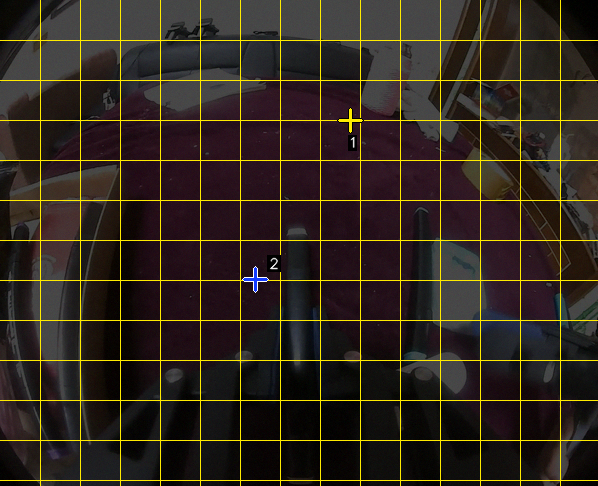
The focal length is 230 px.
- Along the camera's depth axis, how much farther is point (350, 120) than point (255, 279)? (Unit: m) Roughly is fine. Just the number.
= 0.19
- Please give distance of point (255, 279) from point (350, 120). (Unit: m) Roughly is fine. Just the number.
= 0.32
